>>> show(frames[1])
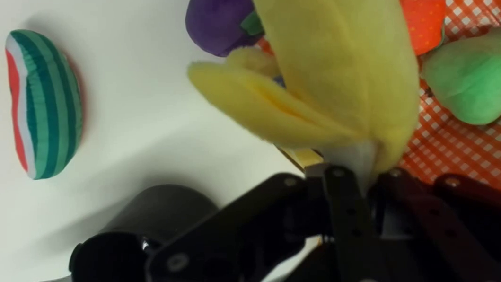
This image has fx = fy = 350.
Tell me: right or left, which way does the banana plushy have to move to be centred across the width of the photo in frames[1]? Left.
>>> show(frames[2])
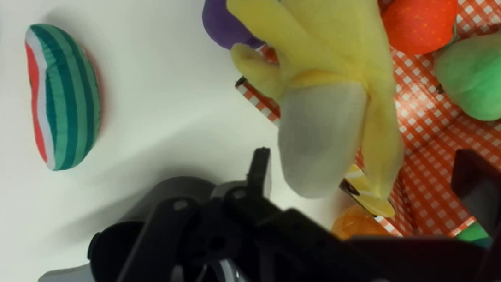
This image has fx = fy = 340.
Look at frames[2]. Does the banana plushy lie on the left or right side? Right.
